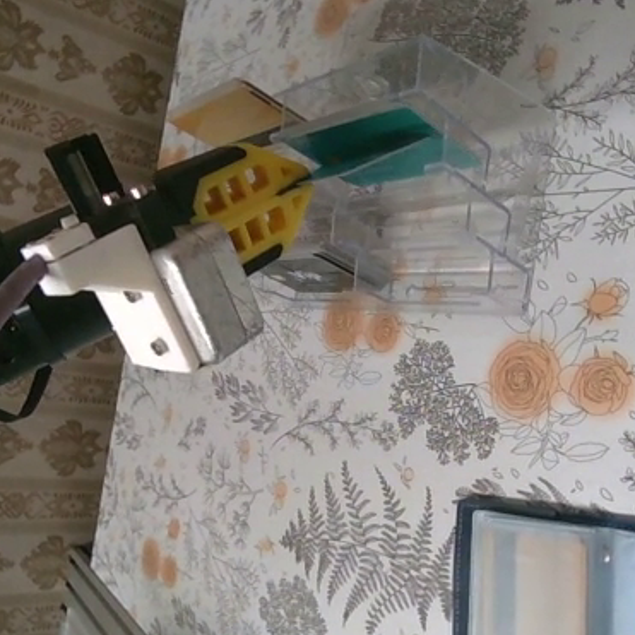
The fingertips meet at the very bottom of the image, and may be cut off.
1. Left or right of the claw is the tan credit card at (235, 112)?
left
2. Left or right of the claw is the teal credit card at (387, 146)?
right
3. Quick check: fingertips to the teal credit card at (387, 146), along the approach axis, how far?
about 0.250 metres
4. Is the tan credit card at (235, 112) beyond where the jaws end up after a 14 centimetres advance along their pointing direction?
yep
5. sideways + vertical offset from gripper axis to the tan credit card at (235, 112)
left: 0.038 metres; up: 0.048 metres
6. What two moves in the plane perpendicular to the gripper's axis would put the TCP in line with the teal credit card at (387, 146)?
right: 0.038 metres; up: 0.038 metres
